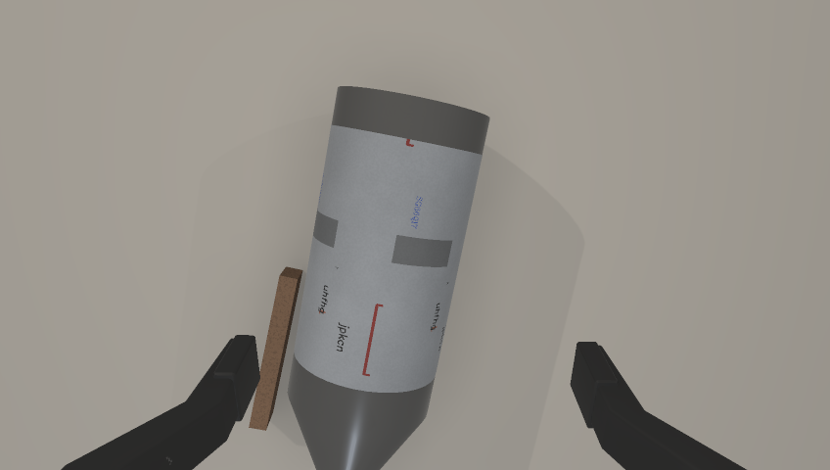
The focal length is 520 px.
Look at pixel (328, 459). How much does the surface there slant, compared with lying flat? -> 35°
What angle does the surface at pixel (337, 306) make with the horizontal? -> 31°
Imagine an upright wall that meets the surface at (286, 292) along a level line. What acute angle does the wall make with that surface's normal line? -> 0°
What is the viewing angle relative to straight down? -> 11°
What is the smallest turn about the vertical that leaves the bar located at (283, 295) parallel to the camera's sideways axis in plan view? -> 77°
